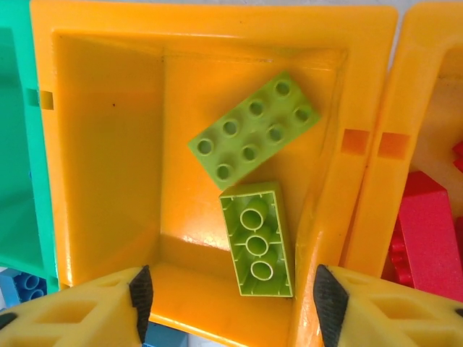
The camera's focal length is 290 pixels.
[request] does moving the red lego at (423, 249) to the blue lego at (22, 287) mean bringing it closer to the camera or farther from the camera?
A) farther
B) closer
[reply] A) farther
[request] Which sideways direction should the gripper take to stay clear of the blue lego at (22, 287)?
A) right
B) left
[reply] A) right
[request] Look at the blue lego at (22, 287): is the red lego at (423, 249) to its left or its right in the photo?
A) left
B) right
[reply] B) right
